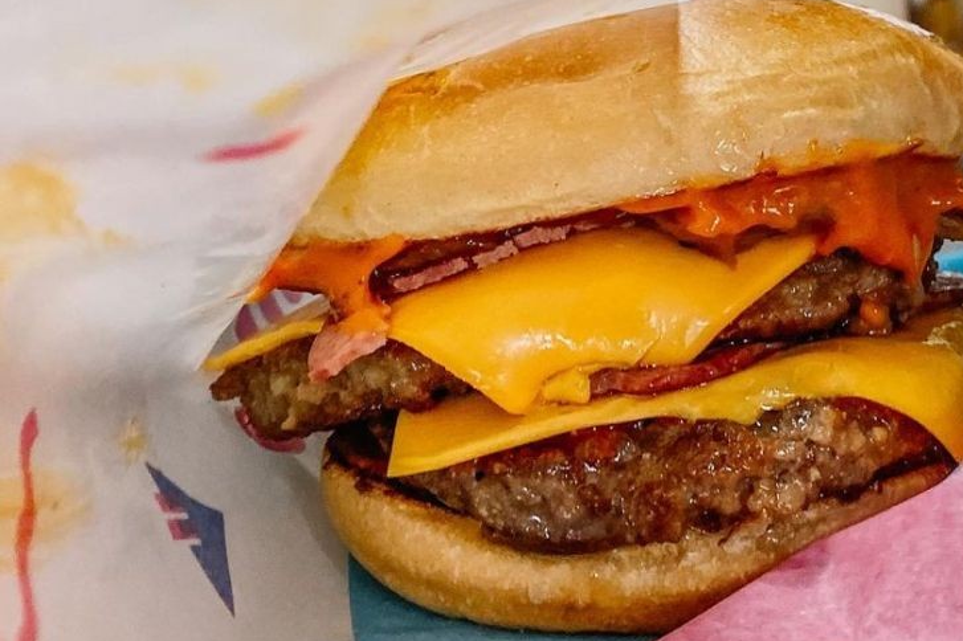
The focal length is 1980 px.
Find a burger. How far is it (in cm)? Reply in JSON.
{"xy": [640, 307], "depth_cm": 29.3}
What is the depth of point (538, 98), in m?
0.287
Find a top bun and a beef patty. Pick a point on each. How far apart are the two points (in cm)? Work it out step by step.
Top bun: at (644, 113), depth ≈ 28.4 cm
Beef patty: at (424, 379), depth ≈ 30.7 cm
Difference across the image ≈ 5.2 cm
Depth difference = 30.7 - 28.4 = 2.3 cm
Total distance = sqrt(difference across the image^2 + depth difference^2) = sqrt(5.2^2 + 2.3^2) = 5.7 cm
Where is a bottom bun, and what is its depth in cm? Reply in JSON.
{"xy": [566, 579], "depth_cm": 29.8}
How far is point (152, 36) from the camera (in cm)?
23.6
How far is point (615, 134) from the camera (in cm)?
28.3
